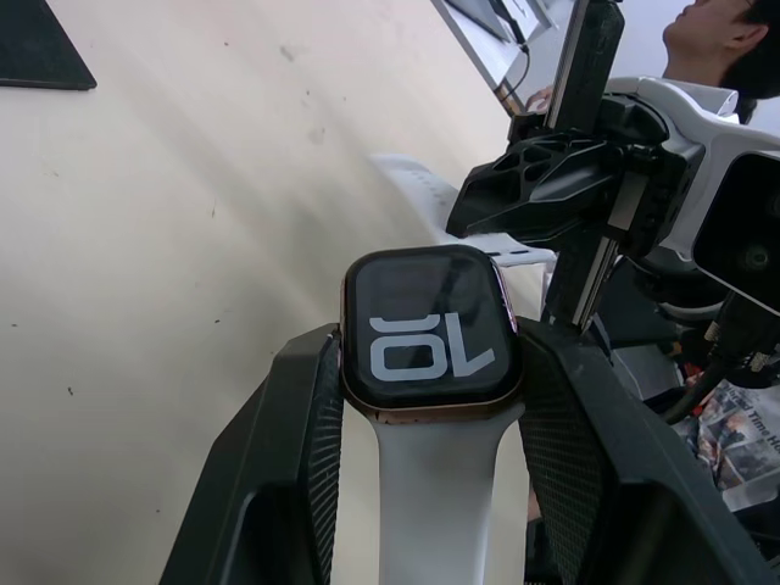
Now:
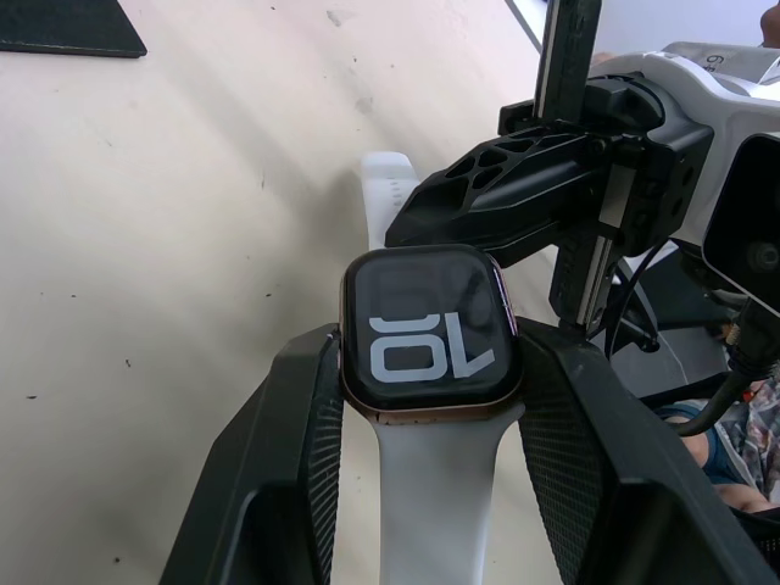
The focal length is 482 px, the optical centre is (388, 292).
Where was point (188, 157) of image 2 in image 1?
[137, 187]
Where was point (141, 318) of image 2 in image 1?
[86, 346]
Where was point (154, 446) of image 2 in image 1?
[96, 475]
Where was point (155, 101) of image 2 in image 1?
[104, 132]
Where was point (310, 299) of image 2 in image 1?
[261, 324]
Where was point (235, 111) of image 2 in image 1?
[187, 142]
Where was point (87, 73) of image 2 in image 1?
[33, 104]
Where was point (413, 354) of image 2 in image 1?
moved
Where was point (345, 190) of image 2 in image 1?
[298, 218]
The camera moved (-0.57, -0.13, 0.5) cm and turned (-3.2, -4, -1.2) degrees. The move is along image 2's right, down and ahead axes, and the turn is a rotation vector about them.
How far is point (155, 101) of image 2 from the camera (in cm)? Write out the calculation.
Match in image 1: (104, 132)
Lens distortion: small
Corrected for the turn = (104, 132) rotated by (3.2, 4, 1.2) degrees = (146, 103)
Disparity in x = 146 − 155 = -9 px, too small to triangulate
Estimated depth ≈ 15.6 cm
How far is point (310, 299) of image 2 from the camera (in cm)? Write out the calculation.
Match in image 1: (261, 324)
Lens distortion: small
Corrected for the turn = (261, 324) rotated by (3.2, 4, 1.2) degrees = (296, 294)
Disparity in x = 296 − 310 = -14 px
Pixels from centre = 296 − 388 = -92 px
Depth = (focal length × move right − pixels from centre × move ahead) / disparity = (482 × (-0.57) − (-92) × 0.5) / (-14) = (-274.74 − (-46)) / (-14) = -228.74 / (-14) = 16.3 cm
